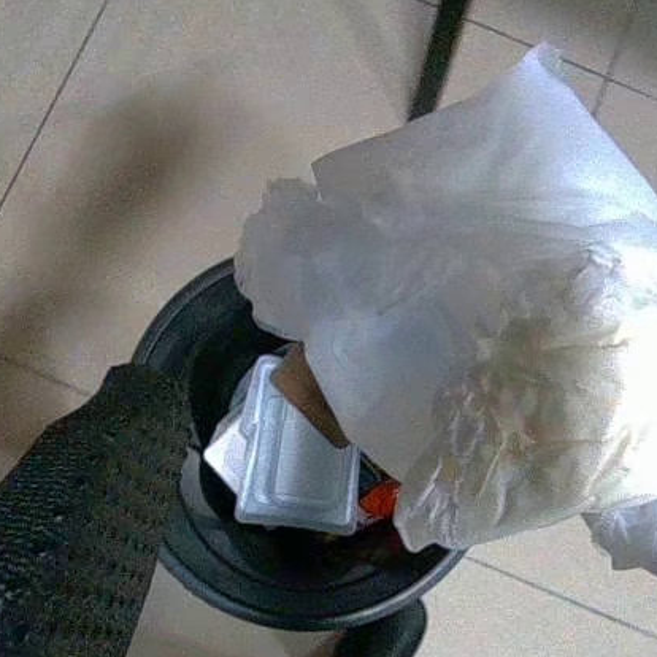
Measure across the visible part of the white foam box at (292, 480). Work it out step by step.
Actual size ≈ 15.0 cm
Edge pixels: (230, 404), (338, 535)
Apparent size = sqrt((338 - 230)^2 + (535 - 404)^2) = 170 px
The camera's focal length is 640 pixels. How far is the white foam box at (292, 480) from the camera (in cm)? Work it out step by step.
Distance = focal length * actual size / apparent size = 640 * 15.0 / 170 = 56.5 cm
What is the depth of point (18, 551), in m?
0.060
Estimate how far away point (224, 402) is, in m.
0.573
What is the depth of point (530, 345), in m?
0.068
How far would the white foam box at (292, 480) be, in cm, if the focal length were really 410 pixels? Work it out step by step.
Distance = focal length * actual size / apparent size = 410 * 15.0 / 170 = 36.2 cm
